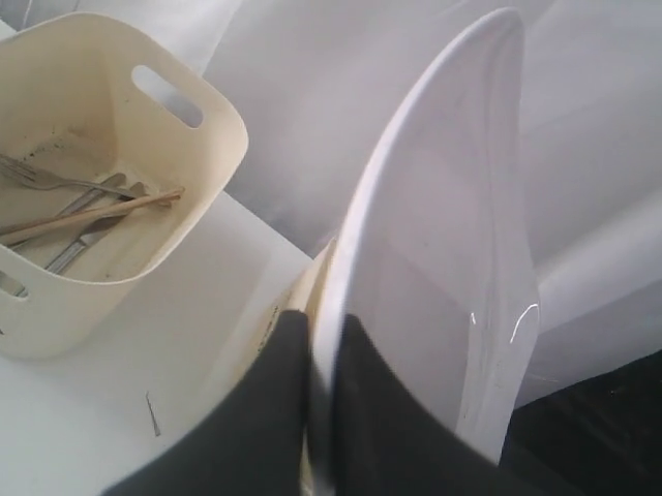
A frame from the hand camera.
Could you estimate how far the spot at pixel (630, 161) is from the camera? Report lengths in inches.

Around 21.1 in.

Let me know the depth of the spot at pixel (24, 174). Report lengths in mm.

The depth is 481 mm.

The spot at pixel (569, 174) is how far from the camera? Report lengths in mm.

The spot at pixel (569, 174) sits about 562 mm away.

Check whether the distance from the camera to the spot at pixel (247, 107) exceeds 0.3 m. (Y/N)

Y

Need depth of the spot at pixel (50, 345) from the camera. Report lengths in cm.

Depth: 39.4 cm.

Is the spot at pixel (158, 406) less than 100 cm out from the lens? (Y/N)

Y

